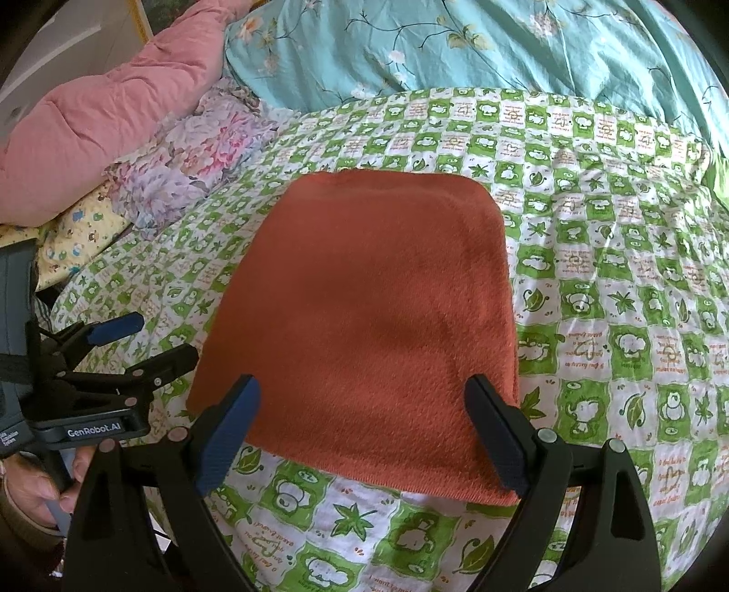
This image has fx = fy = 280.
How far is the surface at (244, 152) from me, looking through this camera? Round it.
~52 centimetres

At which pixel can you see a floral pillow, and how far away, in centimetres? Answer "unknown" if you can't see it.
(195, 155), 46 centimetres

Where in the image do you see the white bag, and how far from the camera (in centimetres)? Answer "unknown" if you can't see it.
unknown

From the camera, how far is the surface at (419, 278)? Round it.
~18 centimetres

